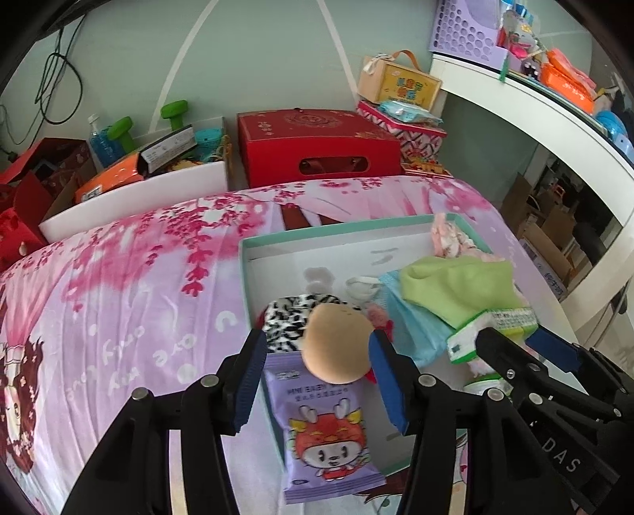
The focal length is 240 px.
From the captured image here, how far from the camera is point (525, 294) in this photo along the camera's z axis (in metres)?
0.26

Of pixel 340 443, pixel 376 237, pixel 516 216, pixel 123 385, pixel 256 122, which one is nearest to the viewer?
pixel 340 443

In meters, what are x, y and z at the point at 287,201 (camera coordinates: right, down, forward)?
(-0.039, -0.098, 0.325)

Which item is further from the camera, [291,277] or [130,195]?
[130,195]

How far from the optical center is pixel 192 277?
9.23 inches

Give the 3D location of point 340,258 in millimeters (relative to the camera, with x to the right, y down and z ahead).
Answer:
(27, -16, 266)

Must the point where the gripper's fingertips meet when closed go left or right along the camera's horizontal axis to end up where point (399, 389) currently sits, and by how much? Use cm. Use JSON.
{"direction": "right", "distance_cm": 2.9}

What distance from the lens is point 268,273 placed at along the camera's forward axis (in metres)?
0.25

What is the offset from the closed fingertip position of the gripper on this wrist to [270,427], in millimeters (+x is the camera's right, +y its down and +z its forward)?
(-30, 67, 5)

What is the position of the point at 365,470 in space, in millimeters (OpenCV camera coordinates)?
(30, 120, 110)

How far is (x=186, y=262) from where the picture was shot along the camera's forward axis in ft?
0.81

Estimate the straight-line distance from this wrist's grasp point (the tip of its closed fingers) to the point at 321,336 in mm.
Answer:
8

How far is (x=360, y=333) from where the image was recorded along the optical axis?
0.478 feet

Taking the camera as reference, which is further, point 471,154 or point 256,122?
point 471,154

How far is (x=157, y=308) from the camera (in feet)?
0.68

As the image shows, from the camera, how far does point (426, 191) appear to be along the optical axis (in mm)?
380

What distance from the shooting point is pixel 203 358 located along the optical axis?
0.18 m

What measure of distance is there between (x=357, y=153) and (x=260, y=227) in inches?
11.27

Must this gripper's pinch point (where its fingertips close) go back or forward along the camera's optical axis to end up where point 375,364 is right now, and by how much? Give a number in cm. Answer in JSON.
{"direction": "back", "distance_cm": 2.7}

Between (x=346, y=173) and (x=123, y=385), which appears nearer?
(x=123, y=385)

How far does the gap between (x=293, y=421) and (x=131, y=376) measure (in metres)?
0.16

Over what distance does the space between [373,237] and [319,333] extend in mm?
179

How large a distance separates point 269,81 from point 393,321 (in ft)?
2.07

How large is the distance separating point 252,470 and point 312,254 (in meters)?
0.22

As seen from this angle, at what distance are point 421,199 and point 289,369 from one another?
342mm

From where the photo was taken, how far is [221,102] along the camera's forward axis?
0.47m

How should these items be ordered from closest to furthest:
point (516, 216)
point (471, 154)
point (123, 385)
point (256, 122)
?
point (123, 385)
point (256, 122)
point (471, 154)
point (516, 216)
